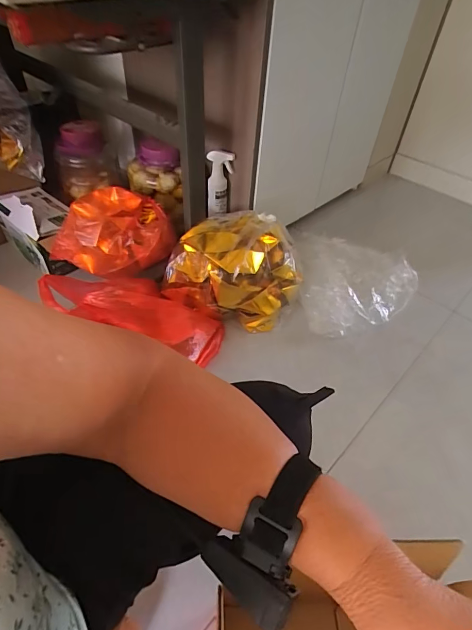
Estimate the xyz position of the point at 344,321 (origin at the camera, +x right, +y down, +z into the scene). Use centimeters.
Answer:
(30.4, 1.9, 104.7)

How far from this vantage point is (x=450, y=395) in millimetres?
868

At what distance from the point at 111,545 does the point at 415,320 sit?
103.9 centimetres

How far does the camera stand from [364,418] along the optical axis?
34.35 inches

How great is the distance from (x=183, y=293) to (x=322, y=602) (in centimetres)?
73.0

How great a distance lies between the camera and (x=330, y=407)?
883mm

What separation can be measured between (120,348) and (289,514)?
16.3 cm

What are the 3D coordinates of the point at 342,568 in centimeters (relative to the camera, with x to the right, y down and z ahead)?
(6.2, 14.8, 21.8)

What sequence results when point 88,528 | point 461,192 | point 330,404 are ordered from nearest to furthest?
point 88,528 → point 330,404 → point 461,192

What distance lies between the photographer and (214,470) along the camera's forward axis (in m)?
0.251

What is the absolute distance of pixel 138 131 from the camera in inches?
39.41

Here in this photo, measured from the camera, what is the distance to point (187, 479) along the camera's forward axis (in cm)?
26.0

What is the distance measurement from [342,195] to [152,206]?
2.953 feet

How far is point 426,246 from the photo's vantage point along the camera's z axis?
1.496 m

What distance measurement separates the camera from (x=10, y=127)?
3.248 ft

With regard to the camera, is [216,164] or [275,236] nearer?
[275,236]

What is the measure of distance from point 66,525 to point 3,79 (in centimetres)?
112.9

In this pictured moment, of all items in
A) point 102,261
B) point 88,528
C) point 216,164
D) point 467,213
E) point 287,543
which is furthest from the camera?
point 467,213

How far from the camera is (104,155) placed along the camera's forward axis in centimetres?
110.4

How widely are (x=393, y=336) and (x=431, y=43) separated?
1.233 m

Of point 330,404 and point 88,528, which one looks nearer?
point 88,528

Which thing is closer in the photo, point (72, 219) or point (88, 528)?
point (88, 528)

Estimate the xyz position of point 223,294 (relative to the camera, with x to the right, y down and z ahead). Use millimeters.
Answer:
(-32, -53, 957)
